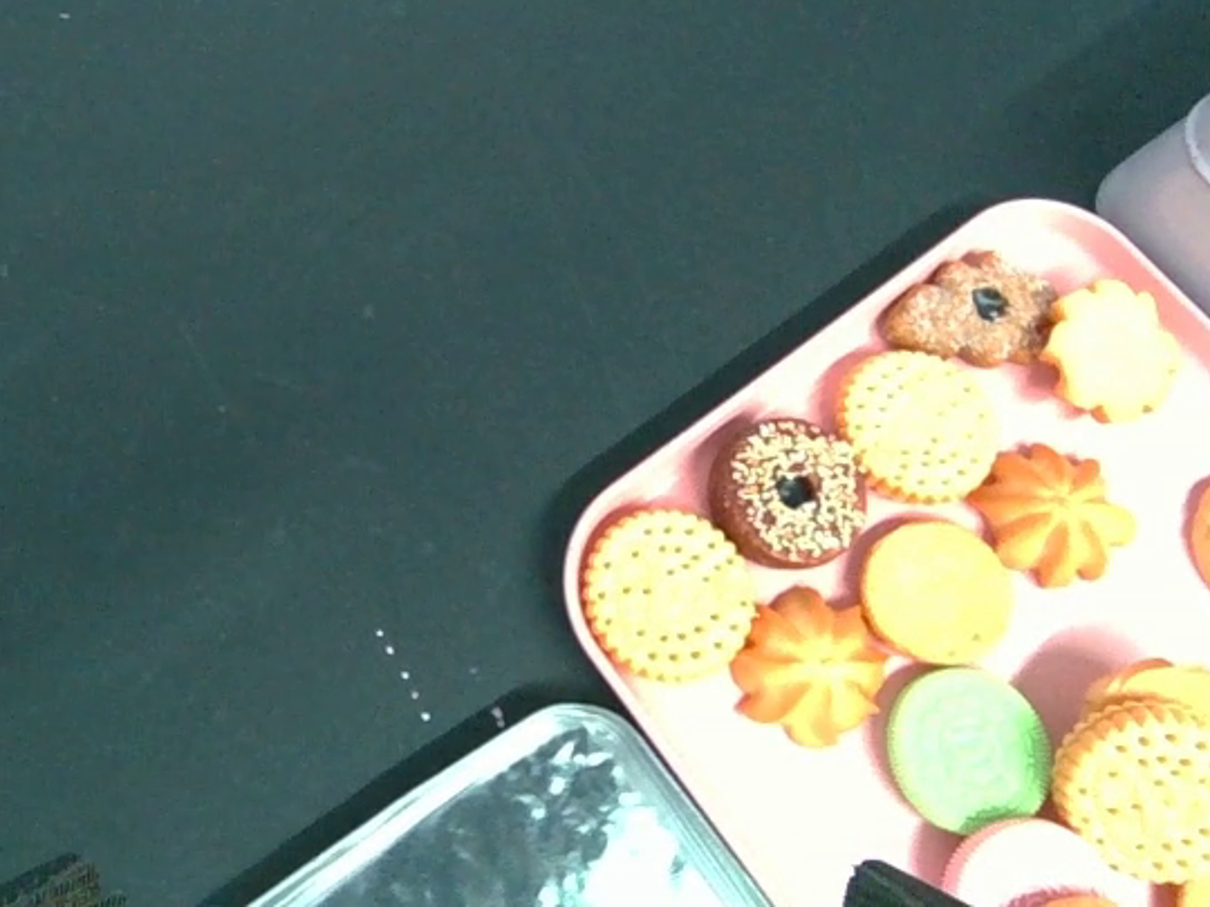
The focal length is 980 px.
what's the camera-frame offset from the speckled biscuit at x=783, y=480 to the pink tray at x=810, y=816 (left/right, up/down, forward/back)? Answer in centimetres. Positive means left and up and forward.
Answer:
(-0.3, -9.0, -1.6)
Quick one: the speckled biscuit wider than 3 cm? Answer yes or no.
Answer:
yes
